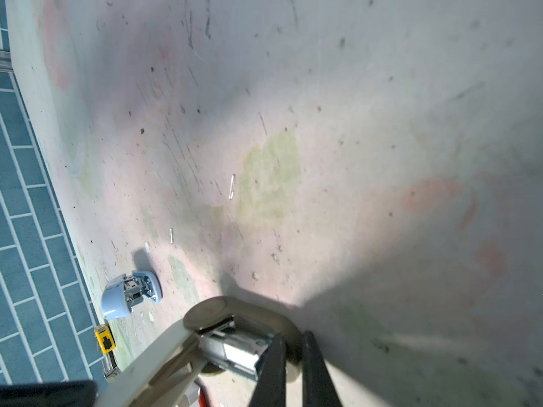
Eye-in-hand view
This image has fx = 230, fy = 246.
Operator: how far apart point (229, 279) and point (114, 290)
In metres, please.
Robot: I get 0.130 m.
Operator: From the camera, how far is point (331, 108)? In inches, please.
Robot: About 2.7 in from the camera.
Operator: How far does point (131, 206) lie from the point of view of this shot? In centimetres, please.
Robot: I'd estimate 22.1 cm.
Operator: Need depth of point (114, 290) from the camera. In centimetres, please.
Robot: 19.9 cm, roughly.
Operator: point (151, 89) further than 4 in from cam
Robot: yes
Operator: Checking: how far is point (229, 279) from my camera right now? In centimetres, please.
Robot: Point (229, 279) sits about 12.9 cm away.
